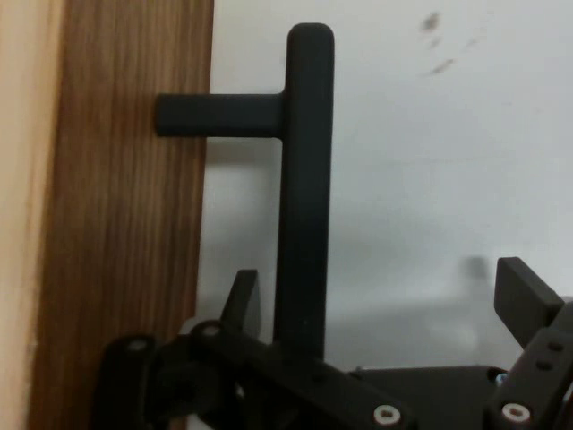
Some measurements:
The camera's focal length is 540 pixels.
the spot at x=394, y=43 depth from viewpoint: 213 millimetres.
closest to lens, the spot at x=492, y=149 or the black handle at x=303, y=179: The black handle at x=303, y=179.
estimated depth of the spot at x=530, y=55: 206 millimetres.
